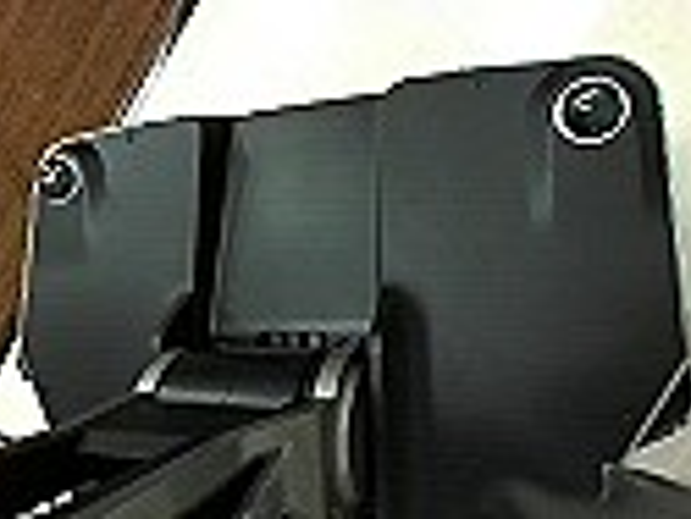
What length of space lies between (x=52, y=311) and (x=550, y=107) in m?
0.524

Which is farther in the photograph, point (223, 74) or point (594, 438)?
point (223, 74)

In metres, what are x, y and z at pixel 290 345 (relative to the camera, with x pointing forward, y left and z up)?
(0.470, 0.051, -0.080)

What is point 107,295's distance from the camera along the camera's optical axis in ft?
1.716

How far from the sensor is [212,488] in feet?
0.806

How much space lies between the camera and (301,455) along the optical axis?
12.27 inches

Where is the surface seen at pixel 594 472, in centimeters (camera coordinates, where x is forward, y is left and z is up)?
(34.8, -17.7, -15.2)

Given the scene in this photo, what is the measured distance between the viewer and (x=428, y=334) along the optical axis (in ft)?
1.290

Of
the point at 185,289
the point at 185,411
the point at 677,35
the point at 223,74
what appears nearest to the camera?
the point at 185,411

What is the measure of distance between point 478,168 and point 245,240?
0.244 metres

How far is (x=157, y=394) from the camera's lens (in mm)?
372

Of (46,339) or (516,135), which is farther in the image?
(46,339)

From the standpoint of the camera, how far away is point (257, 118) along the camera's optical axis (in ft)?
1.755

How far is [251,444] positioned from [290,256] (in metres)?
0.244

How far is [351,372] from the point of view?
355 mm

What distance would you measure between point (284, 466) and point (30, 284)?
39.6 centimetres

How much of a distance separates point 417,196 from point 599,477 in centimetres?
25.3

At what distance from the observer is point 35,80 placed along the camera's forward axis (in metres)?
0.955

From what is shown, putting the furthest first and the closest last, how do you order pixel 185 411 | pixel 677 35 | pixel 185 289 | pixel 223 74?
pixel 223 74 > pixel 677 35 > pixel 185 289 > pixel 185 411

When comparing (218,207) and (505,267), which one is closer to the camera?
(505,267)

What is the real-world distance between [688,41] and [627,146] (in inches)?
14.70

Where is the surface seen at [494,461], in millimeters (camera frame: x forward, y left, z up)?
(365, -111, -150)

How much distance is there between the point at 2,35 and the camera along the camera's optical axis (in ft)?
3.249
